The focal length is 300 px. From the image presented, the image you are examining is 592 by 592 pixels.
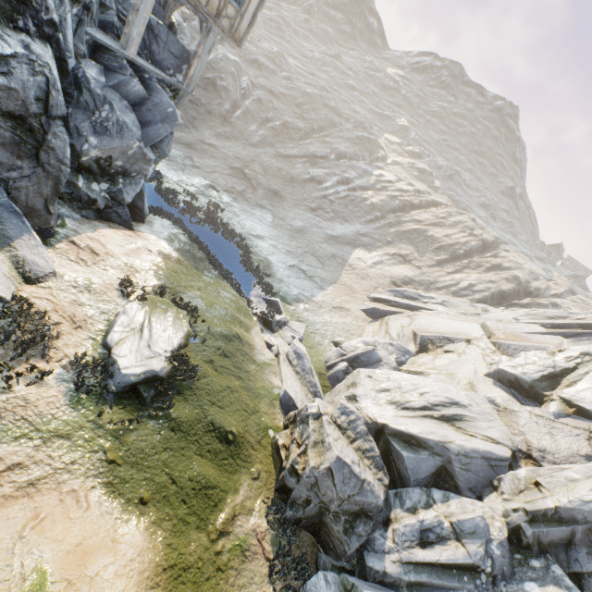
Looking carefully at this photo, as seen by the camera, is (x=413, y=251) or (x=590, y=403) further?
(x=413, y=251)

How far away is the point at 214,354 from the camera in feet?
34.3

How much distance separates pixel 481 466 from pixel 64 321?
1295 centimetres

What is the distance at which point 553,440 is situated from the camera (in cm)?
1042

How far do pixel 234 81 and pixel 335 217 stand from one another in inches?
832

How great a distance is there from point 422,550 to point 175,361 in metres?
8.38

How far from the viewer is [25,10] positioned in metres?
6.69

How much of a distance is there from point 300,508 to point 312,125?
44.6 metres

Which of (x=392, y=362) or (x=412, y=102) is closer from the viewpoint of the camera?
(x=392, y=362)

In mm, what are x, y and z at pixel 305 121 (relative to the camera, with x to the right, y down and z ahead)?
(1360, -24409, 41438)

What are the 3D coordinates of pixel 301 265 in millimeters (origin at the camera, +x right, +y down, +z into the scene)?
(413, -2439, 24016)

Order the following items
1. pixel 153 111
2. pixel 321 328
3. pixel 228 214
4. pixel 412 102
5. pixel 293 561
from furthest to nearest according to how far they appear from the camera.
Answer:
1. pixel 412 102
2. pixel 228 214
3. pixel 321 328
4. pixel 153 111
5. pixel 293 561

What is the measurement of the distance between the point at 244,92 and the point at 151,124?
2809cm

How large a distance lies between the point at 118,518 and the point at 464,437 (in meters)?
10.4

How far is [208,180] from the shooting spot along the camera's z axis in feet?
83.7

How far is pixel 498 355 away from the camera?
16016mm

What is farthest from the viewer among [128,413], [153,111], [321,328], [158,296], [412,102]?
[412,102]

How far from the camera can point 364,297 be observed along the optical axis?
24453mm

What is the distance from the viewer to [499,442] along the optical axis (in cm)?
1050

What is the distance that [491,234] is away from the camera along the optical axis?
42.8 metres

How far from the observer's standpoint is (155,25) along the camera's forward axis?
13547mm

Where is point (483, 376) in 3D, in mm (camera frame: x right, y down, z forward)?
(9260, 3955, 14633)

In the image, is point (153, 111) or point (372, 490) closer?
point (372, 490)
